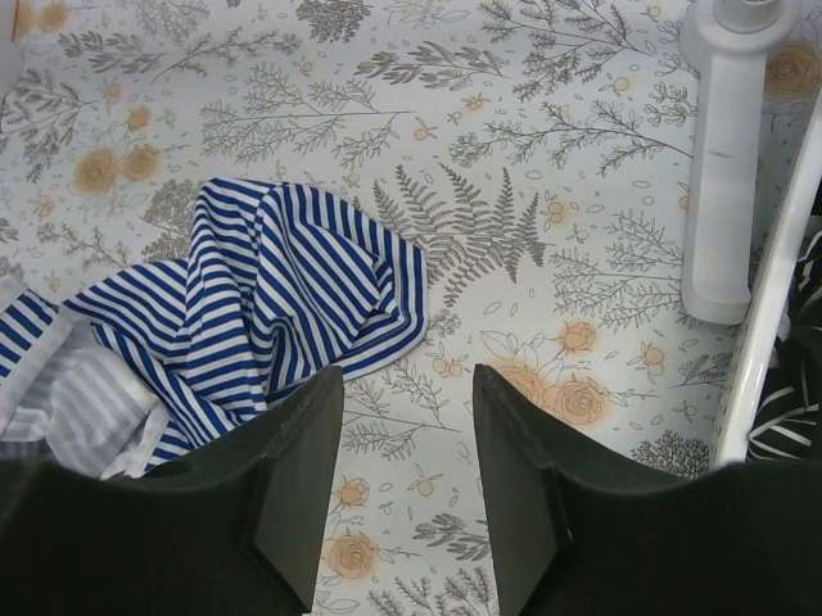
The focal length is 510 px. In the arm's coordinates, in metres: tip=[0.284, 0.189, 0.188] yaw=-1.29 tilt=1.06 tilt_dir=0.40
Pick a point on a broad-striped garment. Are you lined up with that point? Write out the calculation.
Broad-striped garment: at (292, 285)
Spot straight below the gripper: (469, 392)
Gap right in the picture ≈ -0.097 m
Gap up in the picture ≈ 0.060 m
Picture right, in the arm's axes = (cos(yaw), sin(yaw)) = (cos(-1.29), sin(-1.29)) = (0.277, -0.961)
Picture up, in the arm's axes = (-sin(yaw), cos(yaw)) = (0.961, 0.277)
Move = gap right × picture right + gap up × picture up = -0.097 × (0.277, -0.961) + 0.060 × (0.961, 0.277) = (0.031, 0.110) m
Target = tip + move = (0.284, 0.189) + (0.031, 0.110) = (0.315, 0.299) m
Length of the move = √(0.031² + 0.110²) = 0.114 m
Lined up (within 0.02 m)? 0.114 ≥ 0.02, so no
